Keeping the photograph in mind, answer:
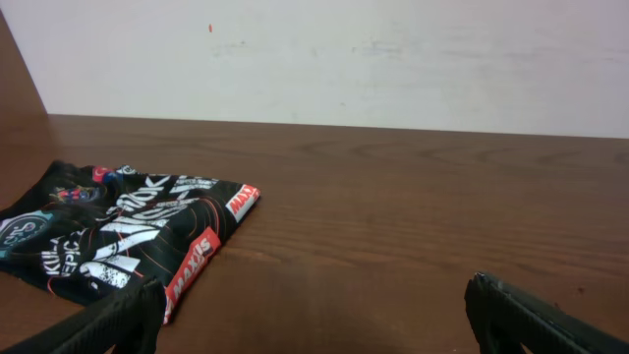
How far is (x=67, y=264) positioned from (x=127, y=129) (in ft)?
1.208

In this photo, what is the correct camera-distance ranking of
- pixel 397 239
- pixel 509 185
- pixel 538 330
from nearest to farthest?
pixel 538 330 → pixel 397 239 → pixel 509 185

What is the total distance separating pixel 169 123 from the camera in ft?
1.977

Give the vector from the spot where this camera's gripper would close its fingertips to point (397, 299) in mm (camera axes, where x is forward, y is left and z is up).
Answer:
(191, -73, -76)

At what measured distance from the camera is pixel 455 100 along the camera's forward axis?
22.55 inches

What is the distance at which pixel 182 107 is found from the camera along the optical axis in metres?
0.609

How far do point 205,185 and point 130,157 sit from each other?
19.7cm

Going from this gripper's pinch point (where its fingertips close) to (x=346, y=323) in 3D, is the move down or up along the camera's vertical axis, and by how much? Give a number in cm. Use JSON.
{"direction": "down", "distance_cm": 8.8}

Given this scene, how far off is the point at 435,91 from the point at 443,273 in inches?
14.34

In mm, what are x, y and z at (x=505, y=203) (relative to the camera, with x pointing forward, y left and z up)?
(416, -248, -33)

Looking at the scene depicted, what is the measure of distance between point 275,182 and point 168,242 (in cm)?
18.7

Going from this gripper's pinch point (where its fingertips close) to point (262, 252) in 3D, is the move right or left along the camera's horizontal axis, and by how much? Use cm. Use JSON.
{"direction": "left", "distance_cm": 5.5}

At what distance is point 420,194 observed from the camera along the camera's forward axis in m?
0.428

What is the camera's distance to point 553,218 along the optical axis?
0.391 m

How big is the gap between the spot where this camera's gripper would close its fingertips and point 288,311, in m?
0.197

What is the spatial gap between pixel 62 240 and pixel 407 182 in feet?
1.295

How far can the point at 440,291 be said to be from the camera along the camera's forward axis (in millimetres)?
295

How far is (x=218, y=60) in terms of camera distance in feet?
1.835

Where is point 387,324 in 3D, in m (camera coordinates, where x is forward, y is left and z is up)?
(0.266, -0.059, -0.122)

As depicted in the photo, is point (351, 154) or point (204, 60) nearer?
point (351, 154)

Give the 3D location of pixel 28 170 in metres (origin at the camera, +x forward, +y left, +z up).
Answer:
(0.451, 0.412, 0.010)

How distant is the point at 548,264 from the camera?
0.328 m

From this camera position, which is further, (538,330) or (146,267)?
(146,267)

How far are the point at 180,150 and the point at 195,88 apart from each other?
145mm

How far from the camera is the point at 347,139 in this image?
0.564 meters

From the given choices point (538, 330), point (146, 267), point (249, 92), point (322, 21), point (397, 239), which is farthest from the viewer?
point (249, 92)

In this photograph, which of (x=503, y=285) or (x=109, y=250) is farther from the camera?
(x=109, y=250)
